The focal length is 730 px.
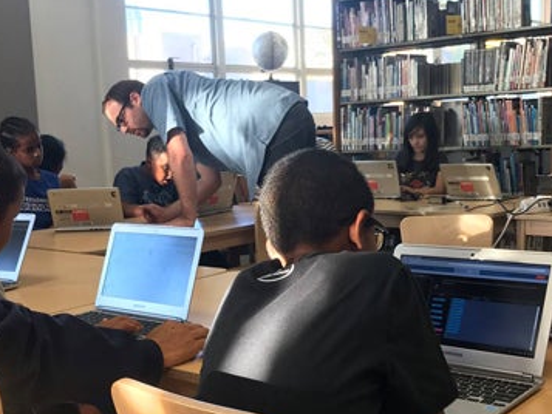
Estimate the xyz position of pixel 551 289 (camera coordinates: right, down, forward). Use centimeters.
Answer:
(51, 15, 134)

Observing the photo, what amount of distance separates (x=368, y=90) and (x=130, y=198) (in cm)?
231

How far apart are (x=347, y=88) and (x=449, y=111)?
888 millimetres

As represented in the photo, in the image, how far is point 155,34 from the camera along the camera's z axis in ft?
23.8

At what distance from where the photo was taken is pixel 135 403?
1056mm

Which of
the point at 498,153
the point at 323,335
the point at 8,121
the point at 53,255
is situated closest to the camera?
the point at 323,335

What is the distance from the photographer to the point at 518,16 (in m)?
4.87

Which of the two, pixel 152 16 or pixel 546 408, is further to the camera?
pixel 152 16

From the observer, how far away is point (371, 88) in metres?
5.66

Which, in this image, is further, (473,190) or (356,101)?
(356,101)

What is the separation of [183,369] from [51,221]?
250cm

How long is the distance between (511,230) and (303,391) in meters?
2.82

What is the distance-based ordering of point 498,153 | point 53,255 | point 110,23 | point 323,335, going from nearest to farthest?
point 323,335
point 53,255
point 498,153
point 110,23

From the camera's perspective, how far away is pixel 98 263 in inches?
111

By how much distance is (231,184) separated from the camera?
13.5 feet

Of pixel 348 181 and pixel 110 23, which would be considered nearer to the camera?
pixel 348 181

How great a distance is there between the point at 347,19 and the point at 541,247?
250 cm

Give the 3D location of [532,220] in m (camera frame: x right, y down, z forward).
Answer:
(1.25, 0.06, 3.54)

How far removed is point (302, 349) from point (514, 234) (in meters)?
2.81

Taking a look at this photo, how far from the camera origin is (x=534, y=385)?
1.29 meters

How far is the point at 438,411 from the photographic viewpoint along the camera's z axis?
3.64 feet

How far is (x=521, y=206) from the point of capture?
367 centimetres

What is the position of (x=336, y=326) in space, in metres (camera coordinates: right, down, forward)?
(0.09, 0.18, 1.11)
